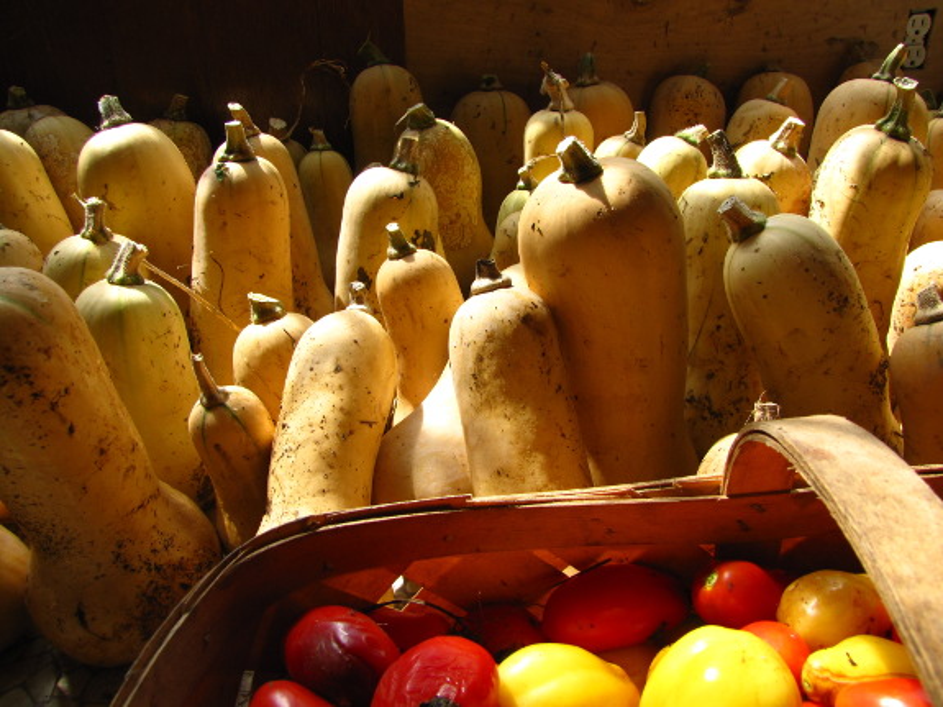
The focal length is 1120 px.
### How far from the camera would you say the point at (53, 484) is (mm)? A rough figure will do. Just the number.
726

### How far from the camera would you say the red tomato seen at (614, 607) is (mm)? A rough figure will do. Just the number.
629

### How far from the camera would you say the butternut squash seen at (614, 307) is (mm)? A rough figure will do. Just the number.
762

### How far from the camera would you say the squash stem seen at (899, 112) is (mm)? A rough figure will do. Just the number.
862

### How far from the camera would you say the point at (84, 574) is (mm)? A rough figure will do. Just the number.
757

